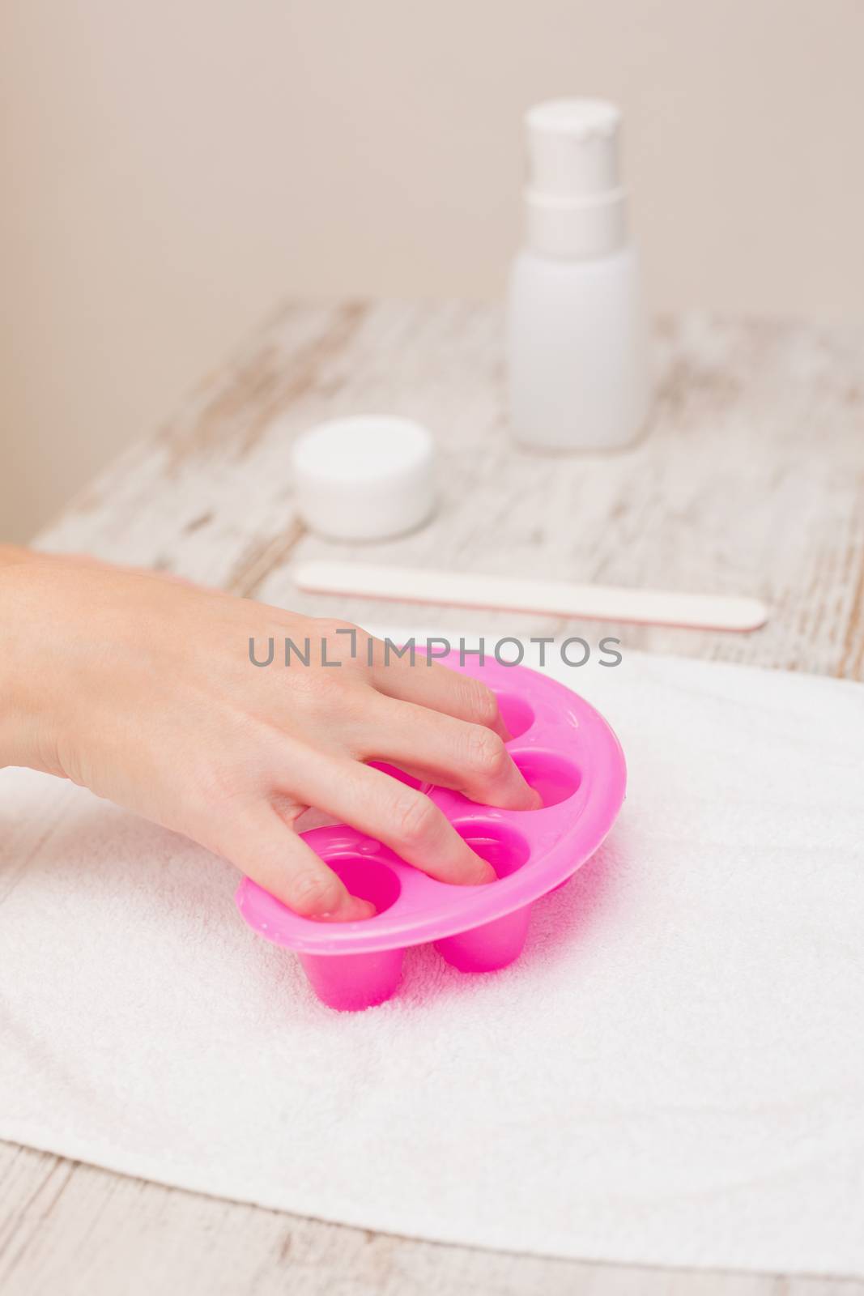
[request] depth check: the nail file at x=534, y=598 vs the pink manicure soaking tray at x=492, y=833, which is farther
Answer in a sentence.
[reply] In terms of distance to the camera, between the nail file at x=534, y=598 and the pink manicure soaking tray at x=492, y=833 the larger belongs to the nail file.
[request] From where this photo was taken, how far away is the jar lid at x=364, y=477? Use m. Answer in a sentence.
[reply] The jar lid at x=364, y=477 lies at roughly 0.769 m from the camera.
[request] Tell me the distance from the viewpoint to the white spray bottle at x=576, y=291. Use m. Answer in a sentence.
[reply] The white spray bottle at x=576, y=291 appears at a camera distance of 0.792 m.
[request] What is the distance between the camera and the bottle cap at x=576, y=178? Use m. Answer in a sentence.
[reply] The depth of the bottle cap at x=576, y=178 is 0.769 m.
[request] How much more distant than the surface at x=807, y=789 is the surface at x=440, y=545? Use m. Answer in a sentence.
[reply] The depth gap between the surface at x=807, y=789 and the farther surface at x=440, y=545 is 0.159 m.
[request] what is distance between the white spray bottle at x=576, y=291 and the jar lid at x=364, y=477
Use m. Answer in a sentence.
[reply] Measured in 3D, the distance from the white spray bottle at x=576, y=291 to the jar lid at x=364, y=477 is 0.115 m.
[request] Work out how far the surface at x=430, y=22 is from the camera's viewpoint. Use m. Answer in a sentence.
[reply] The camera sees the surface at x=430, y=22 at a depth of 1.048 m.
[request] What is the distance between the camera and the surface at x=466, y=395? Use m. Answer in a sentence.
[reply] Relative to the camera, the surface at x=466, y=395 sits at a depth of 0.894 m.
